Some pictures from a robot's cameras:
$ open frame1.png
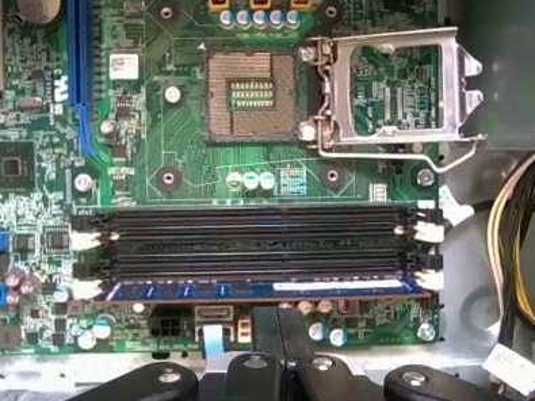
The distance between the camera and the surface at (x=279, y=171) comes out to 24.6 cm.
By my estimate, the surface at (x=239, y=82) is 23.9 cm from the camera.
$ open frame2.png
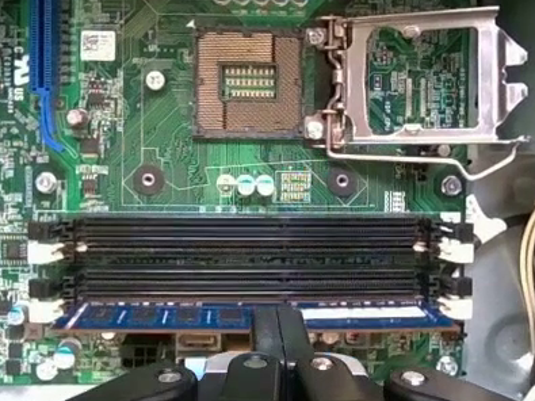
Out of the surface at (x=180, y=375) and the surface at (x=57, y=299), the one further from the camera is the surface at (x=57, y=299).
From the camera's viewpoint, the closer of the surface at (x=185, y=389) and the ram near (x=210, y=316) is the surface at (x=185, y=389).
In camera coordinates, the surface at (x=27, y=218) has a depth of 20.2 cm.
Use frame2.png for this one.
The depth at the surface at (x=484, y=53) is 18.7 cm.
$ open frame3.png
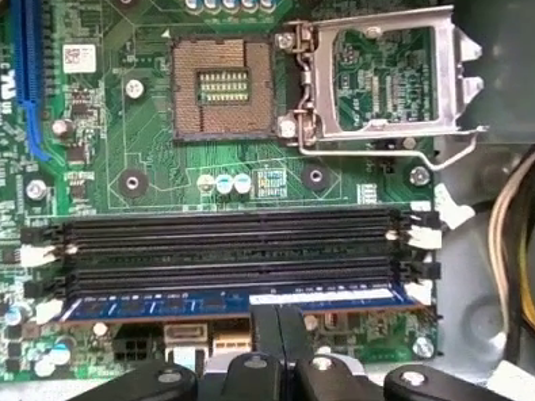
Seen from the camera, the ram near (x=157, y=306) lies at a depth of 20.3 cm.
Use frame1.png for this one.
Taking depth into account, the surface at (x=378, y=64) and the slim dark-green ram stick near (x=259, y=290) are 11.5 cm apart.
